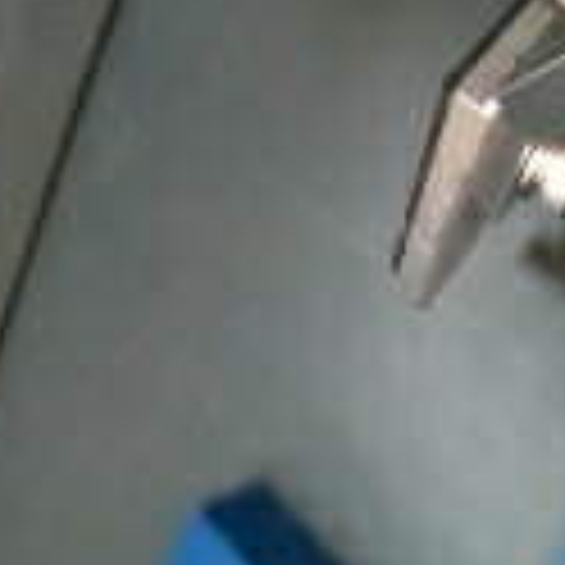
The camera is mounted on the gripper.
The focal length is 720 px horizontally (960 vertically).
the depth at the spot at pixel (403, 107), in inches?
10.7 in

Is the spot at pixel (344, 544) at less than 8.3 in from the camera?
No

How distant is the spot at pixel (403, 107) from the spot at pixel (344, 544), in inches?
5.0 in

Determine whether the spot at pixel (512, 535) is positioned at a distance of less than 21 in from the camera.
Yes

